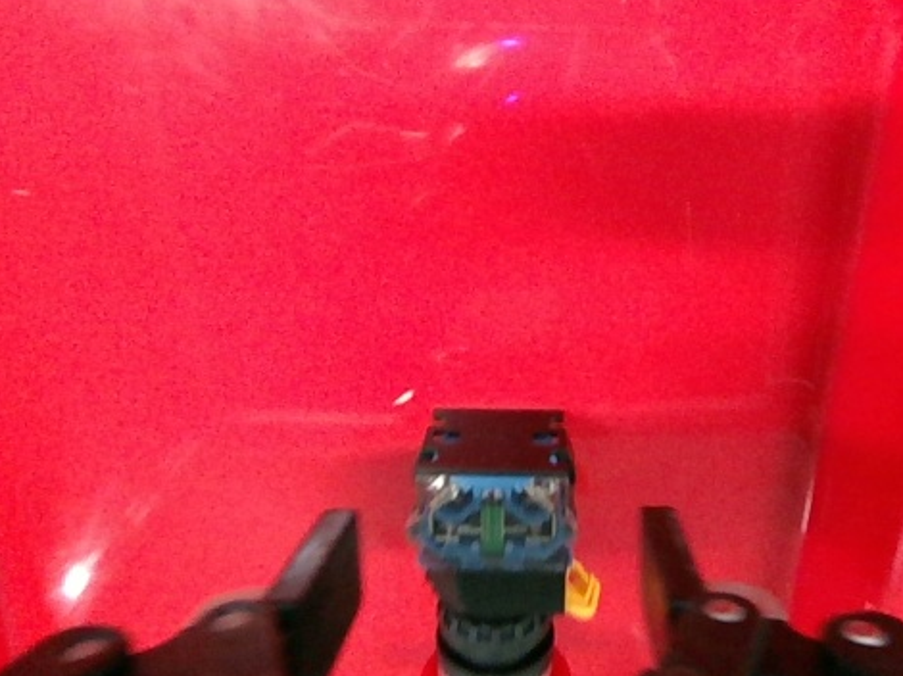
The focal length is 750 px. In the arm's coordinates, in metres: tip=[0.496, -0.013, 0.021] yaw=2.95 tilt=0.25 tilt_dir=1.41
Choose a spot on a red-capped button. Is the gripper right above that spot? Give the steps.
Red-capped button: at (494, 540)
Going straight down, the gripper lands at: (501, 575)
Offset right in the image ≈ -0.001 m
Offset up in the image ≈ 0.009 m
Image right, in the arm's axes = (cos(yaw), sin(yaw)) = (cos(2.95), sin(2.95)) = (-0.982, 0.190)
Image up, in the arm's axes = (-sin(yaw), cos(yaw)) = (-0.190, -0.982)
Move = offset right × image right + offset up × image up = -0.001 × (-0.982, 0.190) + 0.009 × (-0.190, -0.982) = (-0.001, -0.009) m
New position = tip + move = (0.496, -0.013) + (-0.001, -0.009) = (0.495, -0.022) m
Length of the move = √((-0.001)² + (-0.009)²) = 0.009 m
Lined up (within 0.02 m)? 0.009 < 0.02, so yes
